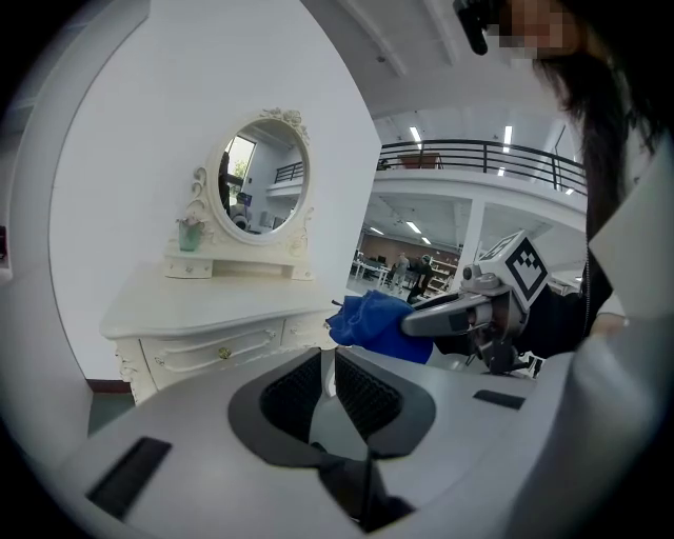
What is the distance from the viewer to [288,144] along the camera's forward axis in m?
0.701

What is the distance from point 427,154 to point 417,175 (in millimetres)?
772

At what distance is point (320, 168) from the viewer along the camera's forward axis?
85.0 centimetres

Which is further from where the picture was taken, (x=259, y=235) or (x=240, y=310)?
(x=259, y=235)

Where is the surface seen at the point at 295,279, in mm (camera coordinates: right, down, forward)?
(-209, 60, 829)

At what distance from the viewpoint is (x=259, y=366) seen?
74mm

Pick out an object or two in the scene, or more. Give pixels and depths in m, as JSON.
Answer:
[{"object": "cloth", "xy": [374, 321], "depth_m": 0.170}]

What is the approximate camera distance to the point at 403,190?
9.537 feet

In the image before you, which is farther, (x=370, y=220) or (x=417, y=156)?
(x=370, y=220)

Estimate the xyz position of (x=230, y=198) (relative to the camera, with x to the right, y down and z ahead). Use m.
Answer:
(-0.461, -0.309, 0.594)

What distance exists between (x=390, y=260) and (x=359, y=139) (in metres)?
5.274

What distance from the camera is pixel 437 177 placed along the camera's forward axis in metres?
2.361

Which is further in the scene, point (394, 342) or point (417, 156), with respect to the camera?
point (417, 156)

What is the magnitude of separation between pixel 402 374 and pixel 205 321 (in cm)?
41.1

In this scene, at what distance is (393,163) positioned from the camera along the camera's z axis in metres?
3.344

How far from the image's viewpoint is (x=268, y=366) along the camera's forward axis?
0.245 feet

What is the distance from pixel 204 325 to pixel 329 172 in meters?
0.991

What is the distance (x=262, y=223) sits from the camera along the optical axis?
0.752 meters
